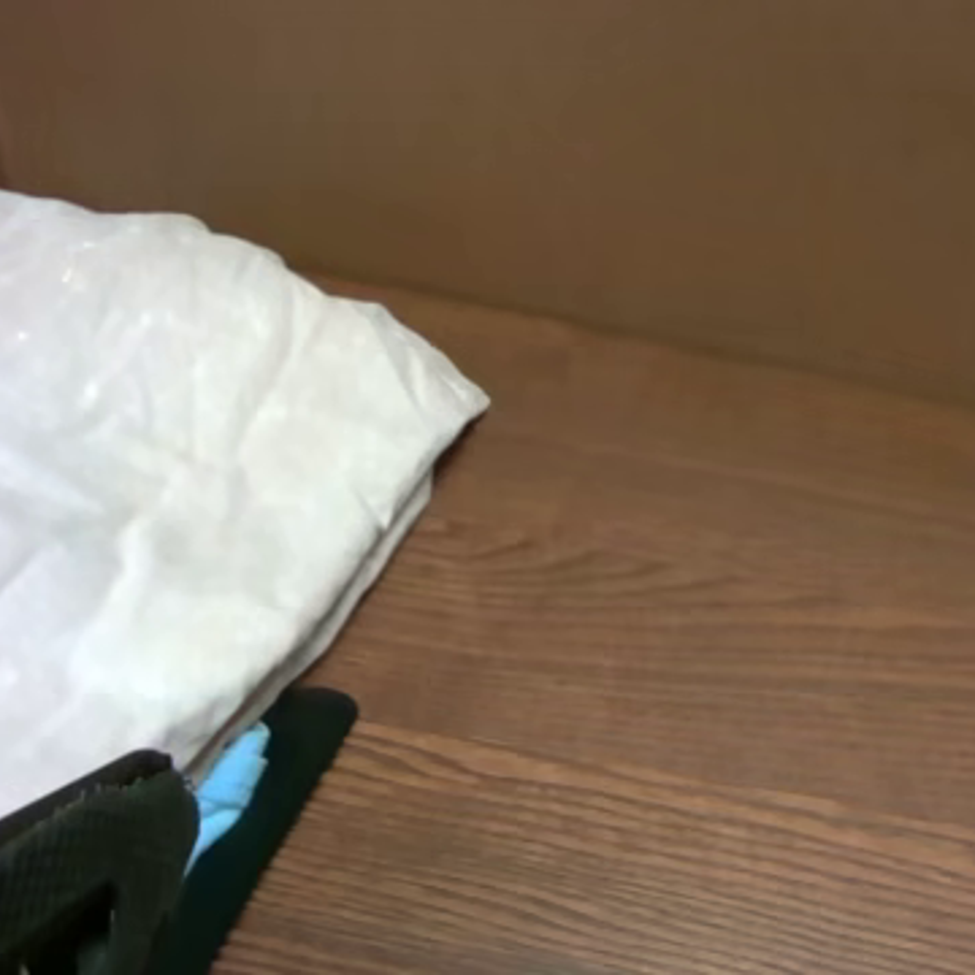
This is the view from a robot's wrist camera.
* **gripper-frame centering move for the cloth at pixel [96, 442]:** left by 0.187 m, down by 0.053 m
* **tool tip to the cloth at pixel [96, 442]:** 0.297 m
